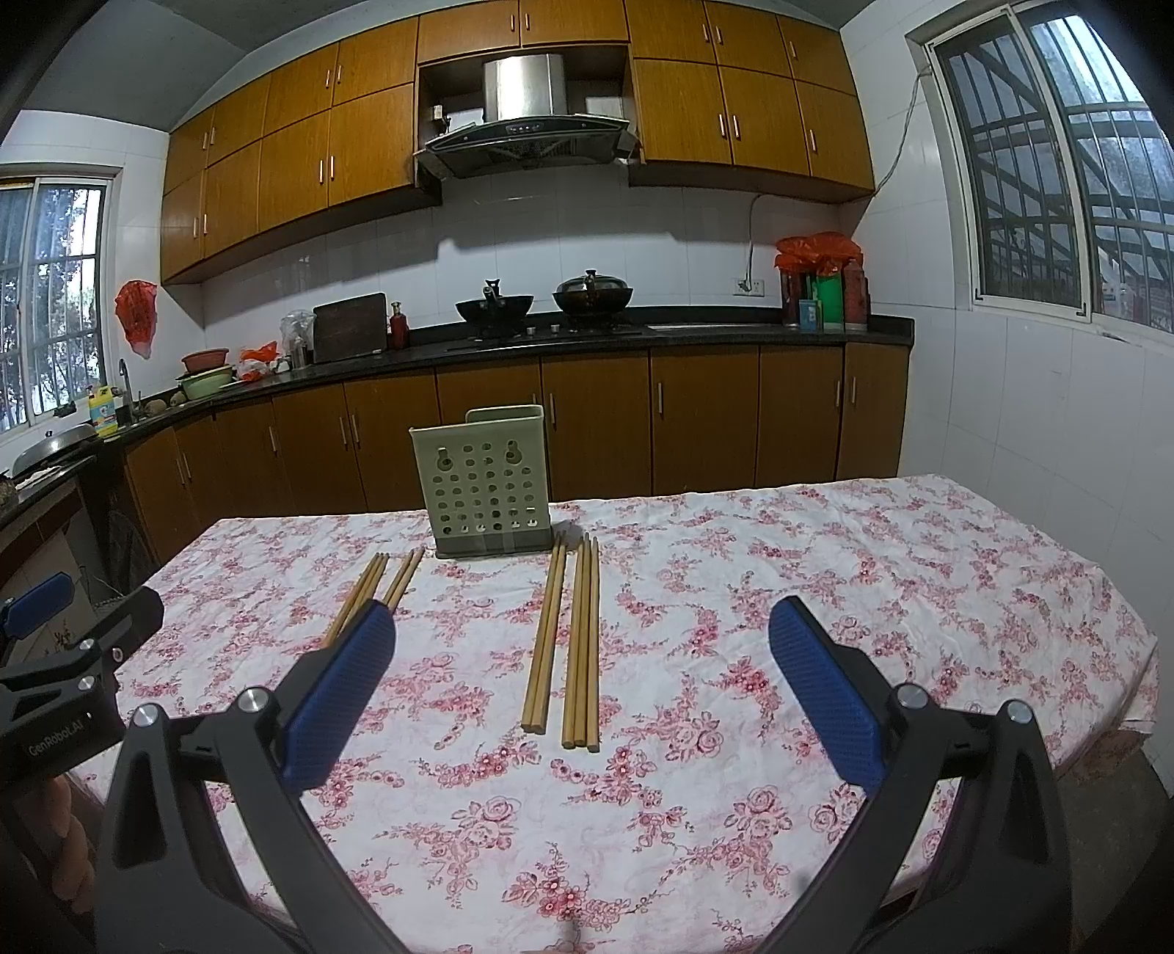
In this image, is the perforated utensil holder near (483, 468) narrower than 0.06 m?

no

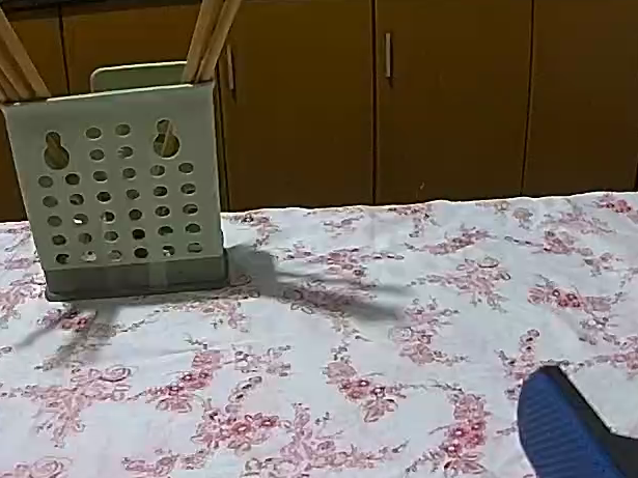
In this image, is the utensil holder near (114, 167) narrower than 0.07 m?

no

